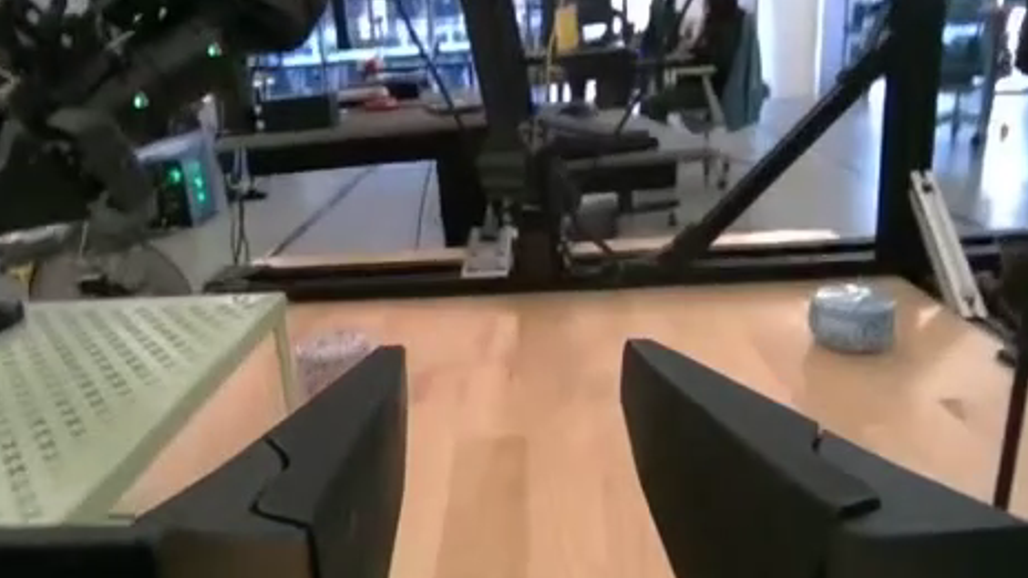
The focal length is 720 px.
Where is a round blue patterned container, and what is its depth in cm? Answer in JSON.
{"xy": [851, 311], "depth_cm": 56.0}
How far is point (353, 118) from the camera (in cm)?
123.1
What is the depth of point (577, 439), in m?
0.482
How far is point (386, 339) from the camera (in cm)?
67.4
